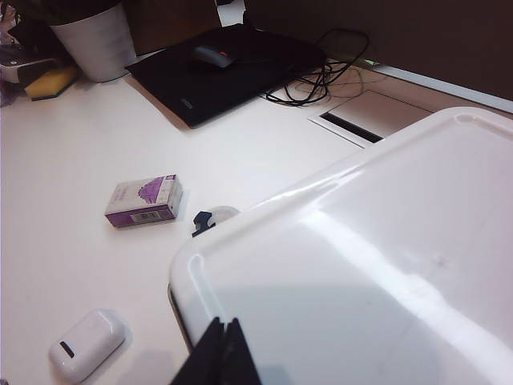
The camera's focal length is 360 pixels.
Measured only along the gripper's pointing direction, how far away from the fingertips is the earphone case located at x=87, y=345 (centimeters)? 11.8
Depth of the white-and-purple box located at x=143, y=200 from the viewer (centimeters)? 40.9
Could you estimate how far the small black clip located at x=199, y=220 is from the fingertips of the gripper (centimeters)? 28.7
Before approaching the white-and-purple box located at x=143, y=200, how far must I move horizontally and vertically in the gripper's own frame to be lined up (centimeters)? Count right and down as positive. [-12.8, 14.1]
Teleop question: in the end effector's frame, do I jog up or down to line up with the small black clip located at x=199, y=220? down
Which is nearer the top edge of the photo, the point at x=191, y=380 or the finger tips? the finger tips
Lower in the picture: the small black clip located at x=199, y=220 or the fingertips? the fingertips
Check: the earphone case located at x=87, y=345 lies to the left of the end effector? yes
